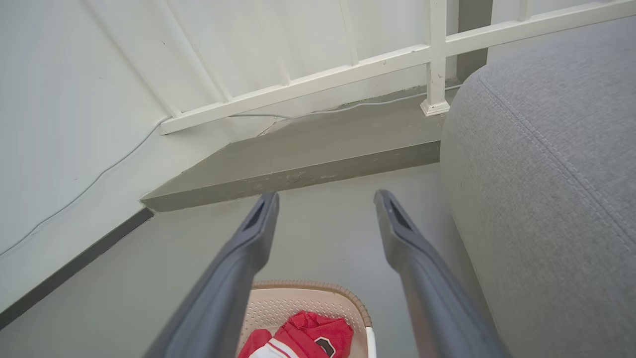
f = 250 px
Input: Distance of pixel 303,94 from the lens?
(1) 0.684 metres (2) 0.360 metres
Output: 1
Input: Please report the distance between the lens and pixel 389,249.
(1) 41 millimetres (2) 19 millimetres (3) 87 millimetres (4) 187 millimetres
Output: 3
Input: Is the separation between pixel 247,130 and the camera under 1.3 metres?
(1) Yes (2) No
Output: 1
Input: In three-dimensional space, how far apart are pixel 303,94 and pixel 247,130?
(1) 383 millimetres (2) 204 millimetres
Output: 1
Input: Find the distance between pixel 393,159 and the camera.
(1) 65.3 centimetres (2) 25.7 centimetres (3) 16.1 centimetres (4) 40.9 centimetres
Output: 1
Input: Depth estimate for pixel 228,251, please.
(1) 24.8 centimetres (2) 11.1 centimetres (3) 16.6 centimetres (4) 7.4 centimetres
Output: 4
